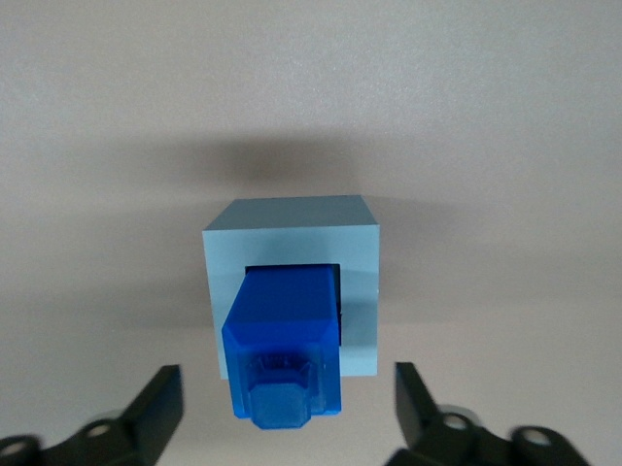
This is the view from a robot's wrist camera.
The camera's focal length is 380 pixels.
depth of the surface at (550, 309)
(Unit: m)
=> 0.290 metres
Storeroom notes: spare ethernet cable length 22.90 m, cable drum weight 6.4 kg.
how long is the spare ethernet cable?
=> The spare ethernet cable is 22.90 m long.
quick q: the surface at (20, 398) under 0.64 metres from the cam? True or false?
=> True
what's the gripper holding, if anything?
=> Nothing
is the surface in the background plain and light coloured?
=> Yes, it's a plain, light greyish surface.
hey which is further back, the surface at (120, 379) or the small bright blue plastic block at (283, 340)
=> The surface at (120, 379)
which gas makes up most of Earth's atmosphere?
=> Nitrogen makes up most of it, at about 78%.
Is the surface at (316, 382) nearer the camera than the surface at (295, 156) is? True or false?
=> True
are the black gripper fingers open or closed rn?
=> Open, spread apart
